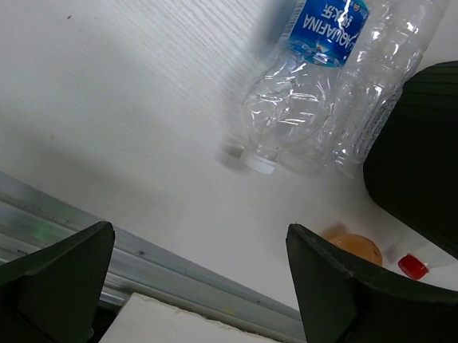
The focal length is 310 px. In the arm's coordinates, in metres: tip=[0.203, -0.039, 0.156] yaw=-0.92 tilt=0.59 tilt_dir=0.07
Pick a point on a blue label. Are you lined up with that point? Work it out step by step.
Blue label: at (328, 28)
Where the gripper would land: (148, 152)
Offset right in the image ≈ 0.124 m
Offset up in the image ≈ 0.095 m
Image right, in the arm's axes = (cos(yaw), sin(yaw)) = (cos(-0.92), sin(-0.92)) = (0.606, -0.796)
Image up, in the arm's axes = (-sin(yaw), cos(yaw)) = (0.796, 0.606)
Move = offset right × image right + offset up × image up = 0.124 × (0.606, -0.796) + 0.095 × (0.796, 0.606) = (0.151, -0.041) m
New position = tip + move = (0.203, -0.039) + (0.151, -0.041) = (0.354, -0.080) m
Distance to move = √(0.151² + (-0.041)²) = 0.156 m
Lined up (within 0.02 m)? 0.156 ≥ 0.02, so no
